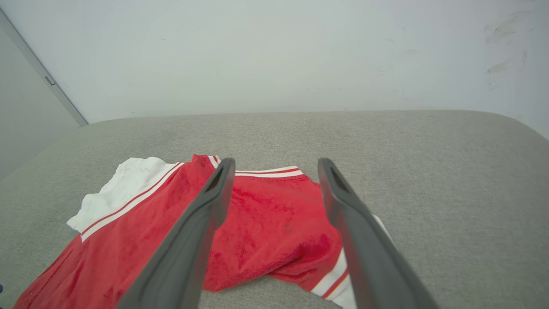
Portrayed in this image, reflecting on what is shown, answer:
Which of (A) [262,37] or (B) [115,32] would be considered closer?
(A) [262,37]

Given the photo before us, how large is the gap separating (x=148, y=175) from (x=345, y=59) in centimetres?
52.1

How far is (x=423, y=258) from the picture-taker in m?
0.202

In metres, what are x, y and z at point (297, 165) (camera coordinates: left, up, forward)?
(-0.036, -0.020, 0.322)

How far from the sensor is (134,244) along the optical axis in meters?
0.231

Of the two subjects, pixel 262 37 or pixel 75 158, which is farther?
pixel 262 37

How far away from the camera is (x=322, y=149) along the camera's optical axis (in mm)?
342

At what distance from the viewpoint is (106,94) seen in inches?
30.20

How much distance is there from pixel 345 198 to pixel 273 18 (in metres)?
0.555

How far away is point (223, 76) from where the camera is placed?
63.5 cm

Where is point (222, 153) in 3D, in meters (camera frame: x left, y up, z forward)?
(0.090, -0.003, 0.371)

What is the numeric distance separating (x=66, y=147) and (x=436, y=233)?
29.52 inches

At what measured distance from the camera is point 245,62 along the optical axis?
595 mm

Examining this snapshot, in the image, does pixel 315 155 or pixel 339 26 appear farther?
pixel 339 26

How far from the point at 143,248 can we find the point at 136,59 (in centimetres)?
65.5

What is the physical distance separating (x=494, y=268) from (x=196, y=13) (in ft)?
2.357

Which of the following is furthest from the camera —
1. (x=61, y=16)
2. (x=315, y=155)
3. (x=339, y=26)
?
(x=61, y=16)

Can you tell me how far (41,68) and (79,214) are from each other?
84.1 centimetres

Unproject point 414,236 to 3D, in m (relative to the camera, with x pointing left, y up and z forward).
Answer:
(-0.151, -0.091, 0.218)

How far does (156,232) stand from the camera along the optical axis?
23.9 centimetres

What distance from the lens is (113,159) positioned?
407 mm

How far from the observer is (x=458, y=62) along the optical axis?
0.494 metres

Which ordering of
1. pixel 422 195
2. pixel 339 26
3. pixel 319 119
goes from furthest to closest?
1. pixel 339 26
2. pixel 319 119
3. pixel 422 195
